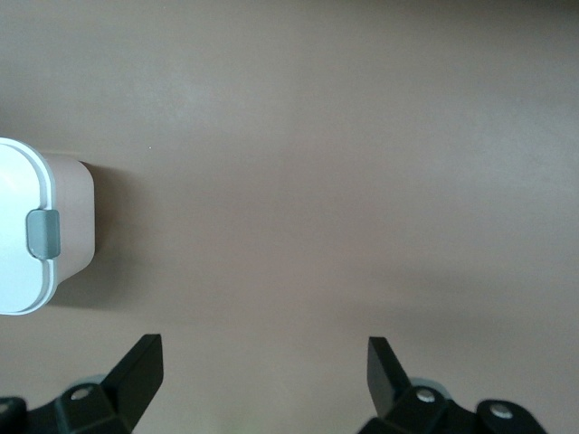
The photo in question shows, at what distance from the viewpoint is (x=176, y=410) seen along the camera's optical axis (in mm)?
647

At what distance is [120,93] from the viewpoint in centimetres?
56.9

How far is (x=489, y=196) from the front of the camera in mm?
564

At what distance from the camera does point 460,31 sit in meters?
0.53

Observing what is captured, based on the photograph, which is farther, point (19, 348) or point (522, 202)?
point (19, 348)

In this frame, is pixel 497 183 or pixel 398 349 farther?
pixel 398 349

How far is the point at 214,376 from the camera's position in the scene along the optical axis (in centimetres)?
63.3

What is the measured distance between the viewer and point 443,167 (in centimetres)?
56.1

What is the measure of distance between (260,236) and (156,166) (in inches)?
8.23

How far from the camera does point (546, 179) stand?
555mm

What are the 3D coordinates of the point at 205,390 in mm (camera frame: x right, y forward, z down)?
(-158, 637, 315)

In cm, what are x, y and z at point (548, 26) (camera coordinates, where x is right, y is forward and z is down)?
(38.7, 52.4, -28.9)

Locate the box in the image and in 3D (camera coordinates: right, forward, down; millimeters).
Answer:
[72,226], at (-325, 516, 12)

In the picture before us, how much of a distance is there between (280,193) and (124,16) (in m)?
0.38

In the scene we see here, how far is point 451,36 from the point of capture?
532mm

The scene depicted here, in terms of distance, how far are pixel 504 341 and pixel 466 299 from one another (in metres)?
0.10

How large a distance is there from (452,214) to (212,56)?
1.524 feet

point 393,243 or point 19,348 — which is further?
point 19,348
